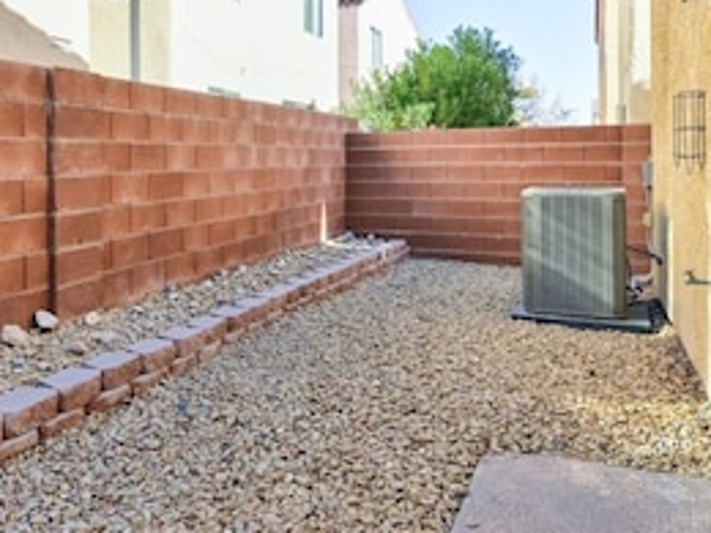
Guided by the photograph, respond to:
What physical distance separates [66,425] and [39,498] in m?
0.65

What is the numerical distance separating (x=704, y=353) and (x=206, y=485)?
2.73 metres

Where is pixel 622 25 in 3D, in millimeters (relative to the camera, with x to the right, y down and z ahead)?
(4283, -3974, 13508)

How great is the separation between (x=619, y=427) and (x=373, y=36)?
2188 cm

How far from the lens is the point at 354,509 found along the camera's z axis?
3076 mm

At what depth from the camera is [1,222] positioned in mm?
4241

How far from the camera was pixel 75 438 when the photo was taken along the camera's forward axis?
140 inches

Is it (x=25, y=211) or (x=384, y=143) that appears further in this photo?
(x=384, y=143)

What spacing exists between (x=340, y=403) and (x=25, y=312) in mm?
1847

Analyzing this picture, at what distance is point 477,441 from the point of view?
12.6ft

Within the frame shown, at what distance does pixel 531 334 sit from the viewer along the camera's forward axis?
239 inches

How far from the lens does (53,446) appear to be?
345 cm

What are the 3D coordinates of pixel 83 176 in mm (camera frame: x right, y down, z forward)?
(-1728, -569, 4915)

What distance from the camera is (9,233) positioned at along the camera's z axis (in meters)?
4.31

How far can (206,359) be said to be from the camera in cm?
486

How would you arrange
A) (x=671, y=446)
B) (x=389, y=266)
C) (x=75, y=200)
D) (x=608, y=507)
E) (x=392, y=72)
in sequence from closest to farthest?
(x=608, y=507) → (x=671, y=446) → (x=75, y=200) → (x=389, y=266) → (x=392, y=72)

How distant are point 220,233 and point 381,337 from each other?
6.20ft

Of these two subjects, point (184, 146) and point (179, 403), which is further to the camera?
point (184, 146)

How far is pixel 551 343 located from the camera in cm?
583

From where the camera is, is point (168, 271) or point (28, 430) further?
point (168, 271)

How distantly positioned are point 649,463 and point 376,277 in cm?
476

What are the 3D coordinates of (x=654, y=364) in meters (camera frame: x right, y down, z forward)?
(1.78, 0.57, 5.30)

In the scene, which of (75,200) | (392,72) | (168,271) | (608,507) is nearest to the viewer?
(608,507)
